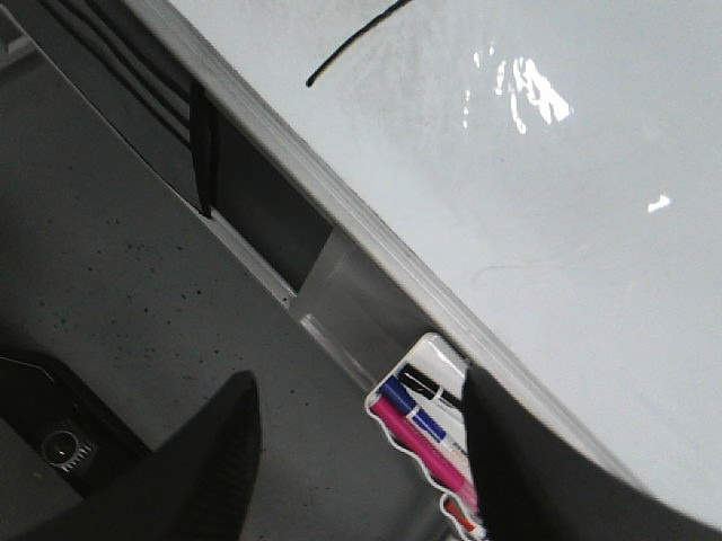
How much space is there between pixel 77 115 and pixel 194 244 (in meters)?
0.360

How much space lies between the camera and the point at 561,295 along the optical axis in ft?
0.909

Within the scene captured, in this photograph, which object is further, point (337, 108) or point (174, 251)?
point (174, 251)

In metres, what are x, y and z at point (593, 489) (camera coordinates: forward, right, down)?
(0.072, 0.030, 0.030)

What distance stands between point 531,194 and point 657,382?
111mm

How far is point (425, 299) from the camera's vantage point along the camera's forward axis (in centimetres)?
30.3

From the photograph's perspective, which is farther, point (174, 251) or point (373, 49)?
point (174, 251)

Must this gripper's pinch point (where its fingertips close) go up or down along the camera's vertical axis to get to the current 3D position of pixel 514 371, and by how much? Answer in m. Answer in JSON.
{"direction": "down", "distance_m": 0.029}

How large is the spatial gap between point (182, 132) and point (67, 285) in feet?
2.243

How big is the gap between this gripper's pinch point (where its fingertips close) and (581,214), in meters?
0.184

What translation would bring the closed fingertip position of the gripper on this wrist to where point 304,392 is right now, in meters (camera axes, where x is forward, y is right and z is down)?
(0.965, -0.121, 0.231)

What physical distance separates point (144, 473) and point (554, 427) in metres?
0.263

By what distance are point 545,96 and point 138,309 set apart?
38.19 inches

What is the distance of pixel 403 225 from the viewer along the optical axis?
298 millimetres

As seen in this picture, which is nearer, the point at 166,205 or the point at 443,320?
the point at 443,320

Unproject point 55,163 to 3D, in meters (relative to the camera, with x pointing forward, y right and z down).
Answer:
(1.108, -0.616, -0.188)

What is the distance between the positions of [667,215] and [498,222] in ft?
0.243

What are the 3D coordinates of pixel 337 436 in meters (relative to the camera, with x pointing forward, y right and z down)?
(1.074, -0.054, 0.345)

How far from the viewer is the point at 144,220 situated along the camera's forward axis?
1.114 metres

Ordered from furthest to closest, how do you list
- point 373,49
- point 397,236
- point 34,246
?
1. point 34,246
2. point 397,236
3. point 373,49

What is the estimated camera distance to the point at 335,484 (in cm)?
104.7

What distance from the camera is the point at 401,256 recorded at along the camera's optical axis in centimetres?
30.3

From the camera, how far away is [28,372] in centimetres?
88.6

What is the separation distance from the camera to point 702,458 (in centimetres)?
27.5

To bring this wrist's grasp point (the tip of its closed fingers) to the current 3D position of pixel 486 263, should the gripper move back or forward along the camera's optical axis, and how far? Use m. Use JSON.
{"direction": "forward", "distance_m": 0.170}

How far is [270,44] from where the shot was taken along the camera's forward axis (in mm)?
295

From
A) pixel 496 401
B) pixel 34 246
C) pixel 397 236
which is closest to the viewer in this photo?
pixel 496 401
